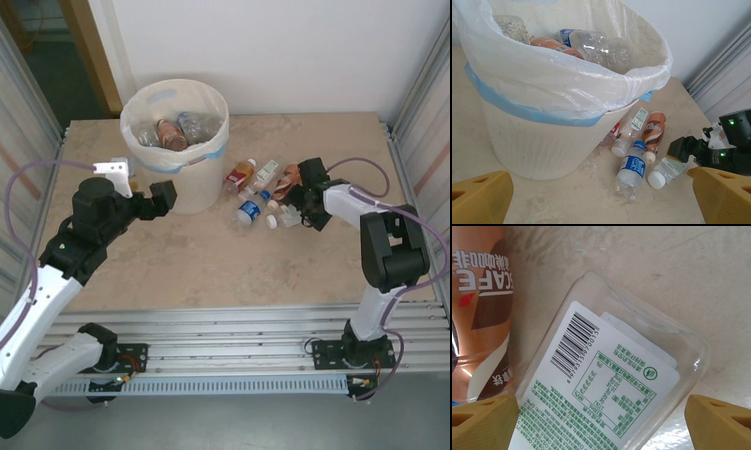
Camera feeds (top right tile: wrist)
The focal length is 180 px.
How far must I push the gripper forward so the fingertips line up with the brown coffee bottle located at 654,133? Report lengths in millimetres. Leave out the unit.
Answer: 344
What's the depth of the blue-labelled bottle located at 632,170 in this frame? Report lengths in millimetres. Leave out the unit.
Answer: 398
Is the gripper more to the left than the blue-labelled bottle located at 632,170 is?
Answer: yes
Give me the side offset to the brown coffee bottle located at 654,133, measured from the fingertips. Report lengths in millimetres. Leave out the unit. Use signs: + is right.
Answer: 144
